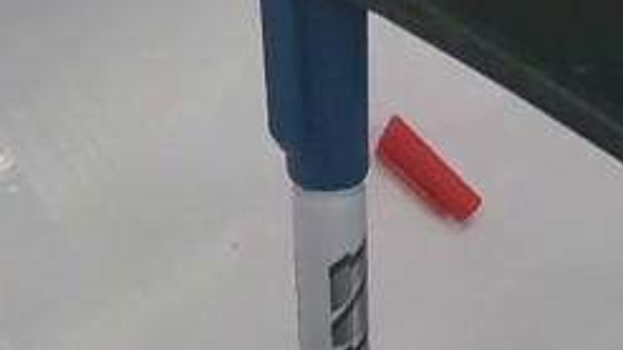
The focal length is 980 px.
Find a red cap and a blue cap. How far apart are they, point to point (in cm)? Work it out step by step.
Red cap: pixel (409, 157), depth ≈ 32.5 cm
Blue cap: pixel (314, 31), depth ≈ 11.8 cm
Offset in the image plane ≈ 1.4 cm
Depth offset = 32.5 - 11.8 = 20.7 cm
Distance = √(offset in the image plane² + depth offset²) = √(1.4² + 20.7²) = 20.7 cm
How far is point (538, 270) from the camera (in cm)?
34.2
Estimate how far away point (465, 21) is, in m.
0.11
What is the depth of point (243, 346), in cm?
28.7
